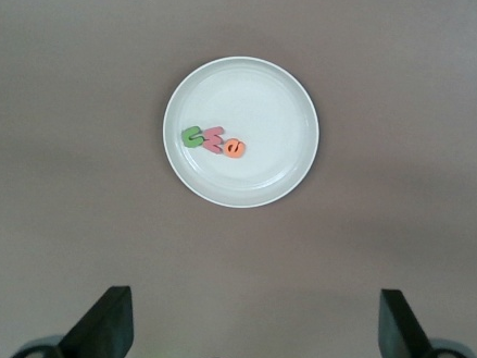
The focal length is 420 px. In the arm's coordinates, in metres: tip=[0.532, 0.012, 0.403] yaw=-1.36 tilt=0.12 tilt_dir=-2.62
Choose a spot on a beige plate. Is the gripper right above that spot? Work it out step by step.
Beige plate: pixel (291, 100)
Going straight down, the gripper lands at: (265, 122)
Gap right in the picture ≈ 0.036 m
Gap up in the picture ≈ 0.028 m
Picture right, in the arm's axes = (cos(yaw), sin(yaw)) = (cos(-1.36), sin(-1.36)) = (0.209, -0.978)
Picture up, in the arm's axes = (-sin(yaw), cos(yaw)) = (0.978, 0.209)
Move = gap right * picture right + gap up * picture up = 0.036 * (0.209, -0.978) + 0.028 * (0.978, 0.209) = (0.035, -0.029) m
New position = tip + move = (0.532, 0.012) + (0.035, -0.029) = (0.567, -0.017) m
Length of the move = sqrt(0.035^2 + (-0.029)^2) = 0.045 m
Lined up (within 0.02 m)? 0.045 >= 0.02, so no
